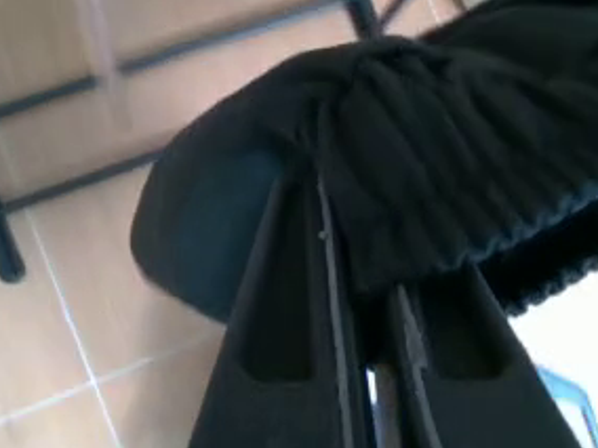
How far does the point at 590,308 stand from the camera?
1338 mm

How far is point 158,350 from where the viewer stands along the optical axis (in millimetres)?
1219

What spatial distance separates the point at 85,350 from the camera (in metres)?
1.202

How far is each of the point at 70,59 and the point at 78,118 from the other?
108 mm

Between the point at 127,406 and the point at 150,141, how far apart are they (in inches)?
18.44

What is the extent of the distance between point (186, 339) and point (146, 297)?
0.103 metres

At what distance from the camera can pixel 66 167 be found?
120.8 centimetres

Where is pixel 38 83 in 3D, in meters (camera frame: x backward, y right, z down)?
(-1.208, -0.461, -0.251)

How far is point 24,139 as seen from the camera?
1.200m

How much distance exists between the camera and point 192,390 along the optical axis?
48.18 inches

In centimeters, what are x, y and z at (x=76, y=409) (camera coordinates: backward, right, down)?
(-119.5, -38.5, 32.0)

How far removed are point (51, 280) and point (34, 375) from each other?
165mm

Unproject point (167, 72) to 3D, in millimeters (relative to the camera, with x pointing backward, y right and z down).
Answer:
(-1239, -239, -276)

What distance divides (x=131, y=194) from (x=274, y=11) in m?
0.428

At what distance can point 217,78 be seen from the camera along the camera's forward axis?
1.251 m

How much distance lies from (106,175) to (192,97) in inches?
8.19

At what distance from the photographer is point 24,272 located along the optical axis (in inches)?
46.75

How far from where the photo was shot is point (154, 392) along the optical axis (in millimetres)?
1215
